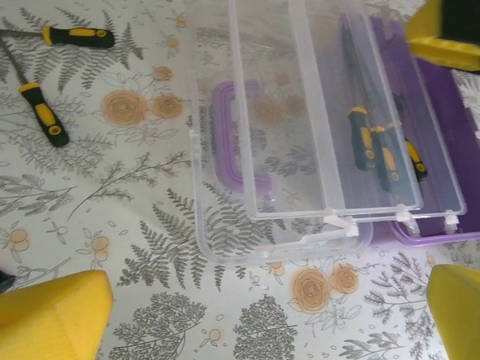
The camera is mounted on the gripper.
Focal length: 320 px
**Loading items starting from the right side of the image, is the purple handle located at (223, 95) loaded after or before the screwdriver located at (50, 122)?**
Before

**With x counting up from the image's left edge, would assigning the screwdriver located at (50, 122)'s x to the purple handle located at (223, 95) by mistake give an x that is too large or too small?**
Too small

